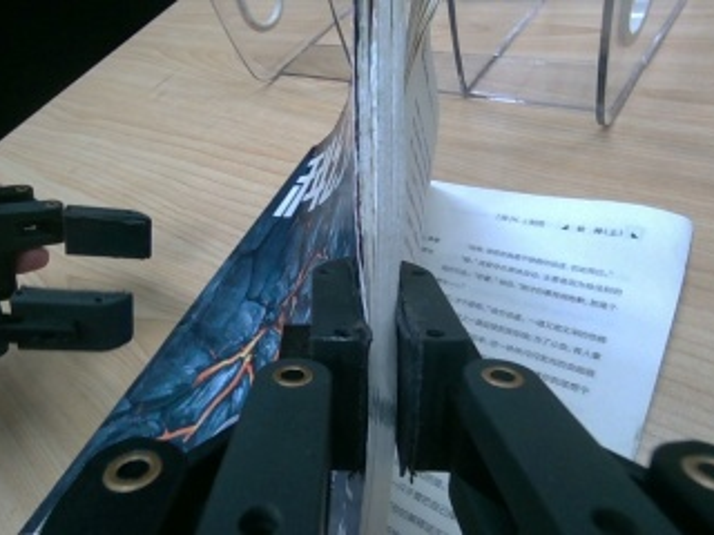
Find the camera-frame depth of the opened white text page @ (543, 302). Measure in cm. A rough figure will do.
The opened white text page @ (543, 302) has a depth from the camera of 19 centimeters.
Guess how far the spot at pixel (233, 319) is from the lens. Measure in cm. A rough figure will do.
The range from the camera to the spot at pixel (233, 319) is 23 centimeters.
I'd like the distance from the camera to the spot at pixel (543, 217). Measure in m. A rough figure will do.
The distance between the lens and the spot at pixel (543, 217) is 0.22 meters.
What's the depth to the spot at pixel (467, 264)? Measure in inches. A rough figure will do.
Measured from the camera, the spot at pixel (467, 264) is 8 inches away.
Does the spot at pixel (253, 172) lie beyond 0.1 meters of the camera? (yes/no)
yes
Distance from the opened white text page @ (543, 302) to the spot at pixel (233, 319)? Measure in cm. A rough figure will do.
A straight line from the spot at pixel (233, 319) to the opened white text page @ (543, 302) would be 14 centimeters long.
